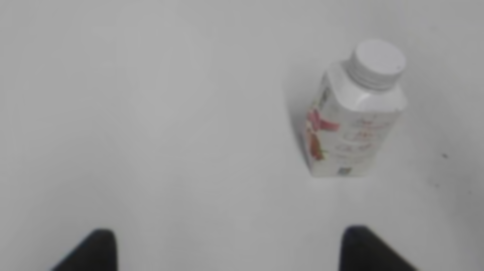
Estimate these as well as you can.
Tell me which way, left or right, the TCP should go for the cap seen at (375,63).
right
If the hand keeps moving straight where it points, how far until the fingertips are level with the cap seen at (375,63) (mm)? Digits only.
226
